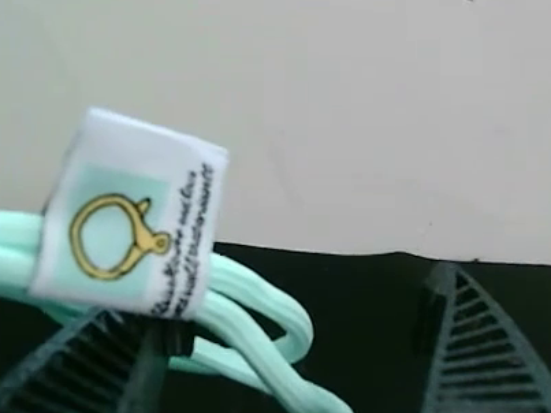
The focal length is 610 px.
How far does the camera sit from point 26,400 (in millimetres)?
92

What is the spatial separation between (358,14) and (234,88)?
7.5cm

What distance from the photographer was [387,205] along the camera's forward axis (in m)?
0.368

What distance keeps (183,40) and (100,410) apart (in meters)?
0.257

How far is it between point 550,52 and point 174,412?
0.843ft

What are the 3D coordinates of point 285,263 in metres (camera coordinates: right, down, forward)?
(0.006, 0.035, 0.377)

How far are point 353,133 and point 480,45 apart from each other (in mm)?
78

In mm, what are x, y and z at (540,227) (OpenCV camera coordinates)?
(154, 12, 372)

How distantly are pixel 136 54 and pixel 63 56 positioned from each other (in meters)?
0.041

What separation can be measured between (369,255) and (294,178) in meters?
0.070

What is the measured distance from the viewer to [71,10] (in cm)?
31.5

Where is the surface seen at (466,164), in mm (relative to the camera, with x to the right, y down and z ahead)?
(107, -24, 354)

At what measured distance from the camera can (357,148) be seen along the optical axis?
1.149 feet

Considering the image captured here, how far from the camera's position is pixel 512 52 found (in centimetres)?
32.2

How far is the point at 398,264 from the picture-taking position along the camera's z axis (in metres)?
0.380

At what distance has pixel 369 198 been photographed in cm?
36.6

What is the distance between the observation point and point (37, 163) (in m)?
0.366

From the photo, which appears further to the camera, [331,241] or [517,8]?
[331,241]

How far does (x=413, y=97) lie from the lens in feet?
1.097
